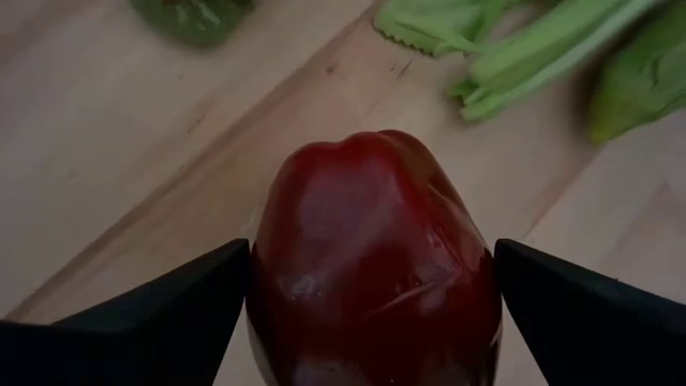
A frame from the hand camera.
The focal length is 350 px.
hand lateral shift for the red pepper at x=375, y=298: 0.3 cm to the left
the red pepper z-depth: 8.0 cm
